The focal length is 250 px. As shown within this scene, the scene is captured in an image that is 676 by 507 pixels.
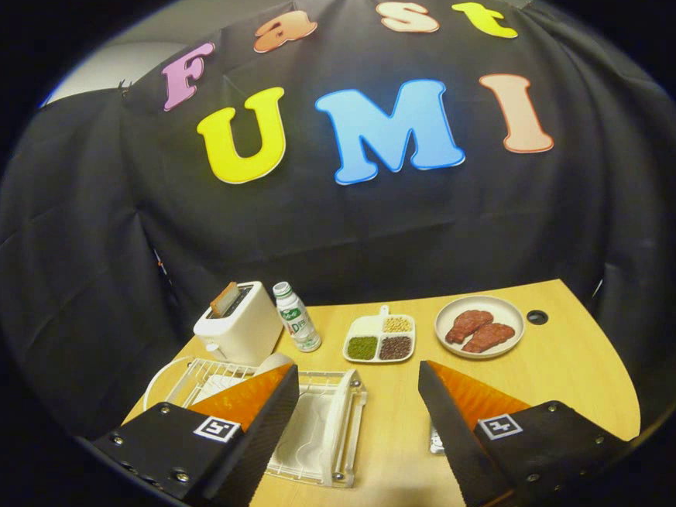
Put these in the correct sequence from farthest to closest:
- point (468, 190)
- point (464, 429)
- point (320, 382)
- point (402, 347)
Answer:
point (468, 190) > point (402, 347) > point (320, 382) > point (464, 429)

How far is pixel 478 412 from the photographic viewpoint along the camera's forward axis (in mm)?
71

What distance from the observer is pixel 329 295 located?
80.3 cm

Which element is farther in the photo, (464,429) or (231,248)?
(231,248)

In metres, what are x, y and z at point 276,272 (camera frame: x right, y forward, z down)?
(-0.201, 0.803, 0.070)

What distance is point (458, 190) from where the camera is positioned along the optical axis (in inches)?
23.48

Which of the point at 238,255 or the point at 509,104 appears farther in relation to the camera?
the point at 238,255

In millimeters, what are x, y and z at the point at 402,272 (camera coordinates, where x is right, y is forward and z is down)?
(188, 725, 62)

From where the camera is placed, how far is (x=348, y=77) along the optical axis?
52.2 centimetres

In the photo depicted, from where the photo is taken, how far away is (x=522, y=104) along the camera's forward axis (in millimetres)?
434

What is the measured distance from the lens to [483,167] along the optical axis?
0.553 meters

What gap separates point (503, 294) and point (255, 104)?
93.5 centimetres

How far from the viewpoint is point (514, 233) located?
599 mm

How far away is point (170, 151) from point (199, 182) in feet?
0.688

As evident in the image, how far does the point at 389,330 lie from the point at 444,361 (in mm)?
155

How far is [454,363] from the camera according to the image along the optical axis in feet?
1.355

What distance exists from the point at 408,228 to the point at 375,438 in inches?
22.64

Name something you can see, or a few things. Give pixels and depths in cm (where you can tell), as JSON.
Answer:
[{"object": "small bottle", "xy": [296, 316], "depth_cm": 51.2}, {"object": "white wire dish rack", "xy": [325, 419]}, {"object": "white toaster", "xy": [239, 323], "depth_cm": 48.1}, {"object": "wooden table", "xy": [557, 372], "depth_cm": 27.5}, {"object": "white plate", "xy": [480, 329], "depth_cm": 45.4}]
